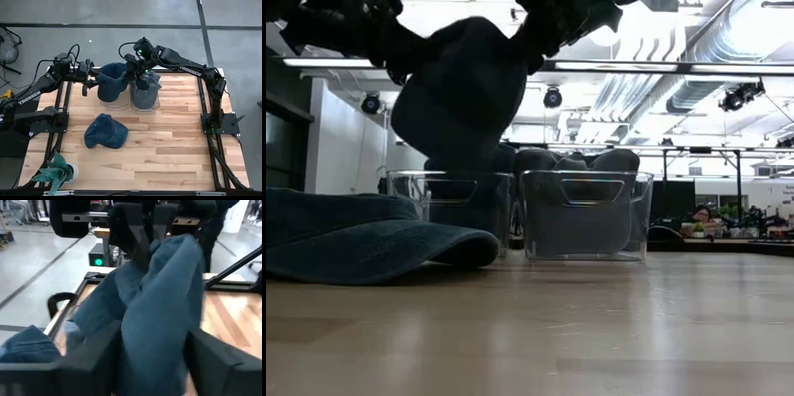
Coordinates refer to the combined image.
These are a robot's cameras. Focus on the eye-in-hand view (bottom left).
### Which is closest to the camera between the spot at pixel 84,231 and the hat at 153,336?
hat at 153,336

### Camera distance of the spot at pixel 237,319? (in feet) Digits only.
1.9

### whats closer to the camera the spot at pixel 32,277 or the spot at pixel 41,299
spot at pixel 41,299

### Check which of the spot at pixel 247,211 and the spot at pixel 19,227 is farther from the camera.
spot at pixel 19,227

